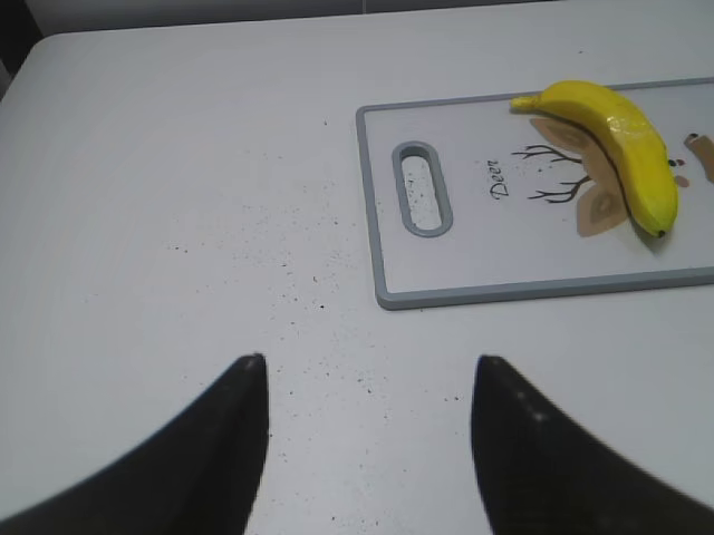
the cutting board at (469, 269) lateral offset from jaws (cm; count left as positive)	-7.6
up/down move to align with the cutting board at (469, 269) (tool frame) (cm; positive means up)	-8.0
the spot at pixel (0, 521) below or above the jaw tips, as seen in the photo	below
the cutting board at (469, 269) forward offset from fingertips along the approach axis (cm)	27.0
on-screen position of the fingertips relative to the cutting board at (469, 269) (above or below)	below
